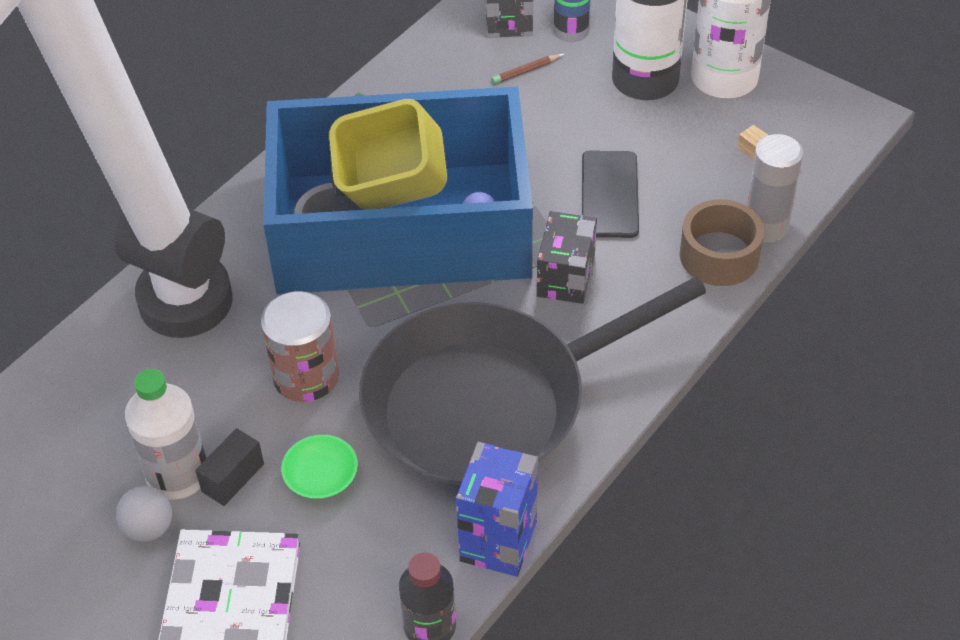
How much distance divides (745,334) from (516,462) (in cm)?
113.3

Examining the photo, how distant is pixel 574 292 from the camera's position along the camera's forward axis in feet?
5.933

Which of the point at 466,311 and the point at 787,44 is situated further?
the point at 787,44

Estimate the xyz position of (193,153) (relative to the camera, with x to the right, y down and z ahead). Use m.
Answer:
(-0.525, -0.305, 2.887)

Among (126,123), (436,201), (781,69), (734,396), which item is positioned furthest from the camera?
(734,396)

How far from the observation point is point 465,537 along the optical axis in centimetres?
156.9

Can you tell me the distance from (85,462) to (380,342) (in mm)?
343

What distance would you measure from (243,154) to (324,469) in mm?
1315

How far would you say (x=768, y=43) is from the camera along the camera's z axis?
9.990ft

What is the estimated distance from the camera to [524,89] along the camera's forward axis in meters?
2.054

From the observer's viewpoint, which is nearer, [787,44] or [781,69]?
[781,69]

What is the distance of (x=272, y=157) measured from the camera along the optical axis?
5.956 feet

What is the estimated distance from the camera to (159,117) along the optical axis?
2.949m

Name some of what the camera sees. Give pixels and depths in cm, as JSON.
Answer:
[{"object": "bottle", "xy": [165, 435], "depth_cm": 157.8}, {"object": "can", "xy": [300, 346], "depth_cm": 166.1}]

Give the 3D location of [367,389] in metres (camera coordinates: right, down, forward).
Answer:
(-0.122, 0.075, 1.706)

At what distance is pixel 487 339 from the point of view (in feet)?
5.843

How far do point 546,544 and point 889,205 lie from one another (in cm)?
138.9

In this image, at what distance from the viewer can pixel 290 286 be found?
1832 millimetres
